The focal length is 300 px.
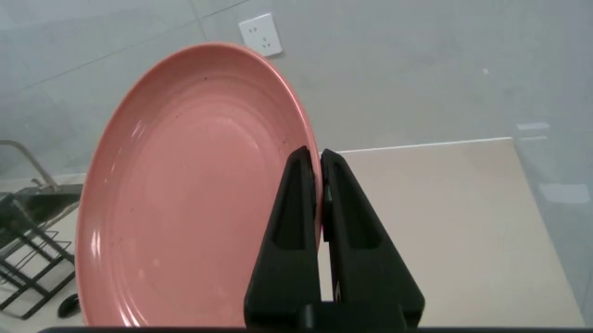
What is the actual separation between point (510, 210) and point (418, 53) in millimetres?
319

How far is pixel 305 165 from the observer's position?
0.108m

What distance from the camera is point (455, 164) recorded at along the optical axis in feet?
1.882

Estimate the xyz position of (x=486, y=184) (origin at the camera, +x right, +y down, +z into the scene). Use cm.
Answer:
(32.6, 2.8, 50.3)

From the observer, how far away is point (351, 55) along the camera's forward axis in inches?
24.15

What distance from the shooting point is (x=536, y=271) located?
0.356 metres

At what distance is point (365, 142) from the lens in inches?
28.43

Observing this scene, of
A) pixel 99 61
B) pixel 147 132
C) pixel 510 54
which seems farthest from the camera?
pixel 99 61

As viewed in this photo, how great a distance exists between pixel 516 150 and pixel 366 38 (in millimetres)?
377

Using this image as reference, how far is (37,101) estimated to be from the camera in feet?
3.639

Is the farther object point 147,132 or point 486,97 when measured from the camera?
point 486,97

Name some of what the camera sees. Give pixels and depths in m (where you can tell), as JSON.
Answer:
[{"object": "metal dish rack", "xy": [27, 250]}, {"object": "plate", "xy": [185, 204], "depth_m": 0.165}]

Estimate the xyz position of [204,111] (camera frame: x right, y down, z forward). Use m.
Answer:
(-0.048, -0.031, 0.164)

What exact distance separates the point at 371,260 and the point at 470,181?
0.533m

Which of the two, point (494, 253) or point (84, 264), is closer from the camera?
point (84, 264)

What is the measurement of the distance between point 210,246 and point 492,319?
0.338m

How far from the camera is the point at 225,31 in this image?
670 mm

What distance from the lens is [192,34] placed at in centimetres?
70.7
